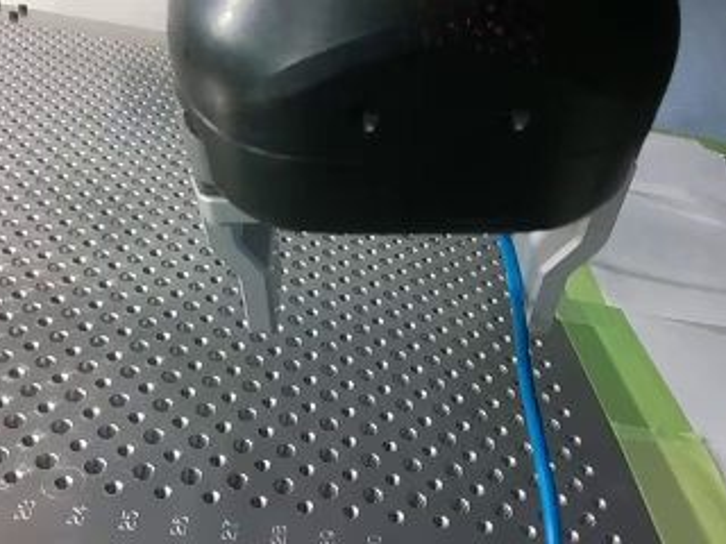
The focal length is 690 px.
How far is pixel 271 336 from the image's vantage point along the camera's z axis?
15.00 inches

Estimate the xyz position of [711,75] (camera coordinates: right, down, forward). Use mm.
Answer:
(509, -287, 1037)

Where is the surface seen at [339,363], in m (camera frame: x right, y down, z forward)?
(-0.013, 0.050, 0.373)

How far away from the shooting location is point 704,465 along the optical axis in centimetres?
36.3

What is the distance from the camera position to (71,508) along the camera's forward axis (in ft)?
0.877

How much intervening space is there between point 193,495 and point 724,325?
0.393m

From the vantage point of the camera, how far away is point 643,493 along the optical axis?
33.7 centimetres

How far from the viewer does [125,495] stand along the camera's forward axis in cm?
27.8

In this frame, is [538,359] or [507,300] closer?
[538,359]

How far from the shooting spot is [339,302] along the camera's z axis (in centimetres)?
42.0

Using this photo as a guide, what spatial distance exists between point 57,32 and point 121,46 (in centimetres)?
6.9

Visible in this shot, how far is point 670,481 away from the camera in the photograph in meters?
0.348

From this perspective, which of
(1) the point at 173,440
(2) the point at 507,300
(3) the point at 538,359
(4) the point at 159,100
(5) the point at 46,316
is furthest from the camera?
(4) the point at 159,100

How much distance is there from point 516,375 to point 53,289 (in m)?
0.265

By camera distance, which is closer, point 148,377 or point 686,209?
point 148,377

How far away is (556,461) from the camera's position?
34.3cm

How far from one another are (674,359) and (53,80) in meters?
0.561

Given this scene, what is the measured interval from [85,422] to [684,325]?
15.33 inches

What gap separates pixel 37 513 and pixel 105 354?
0.315ft

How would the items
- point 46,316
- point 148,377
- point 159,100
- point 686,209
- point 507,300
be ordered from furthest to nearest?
point 686,209
point 159,100
point 507,300
point 46,316
point 148,377

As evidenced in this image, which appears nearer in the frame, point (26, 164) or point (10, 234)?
point (10, 234)

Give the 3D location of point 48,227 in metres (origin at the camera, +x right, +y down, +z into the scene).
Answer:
(-0.197, -0.028, 0.429)

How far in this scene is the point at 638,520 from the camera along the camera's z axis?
1.057 feet
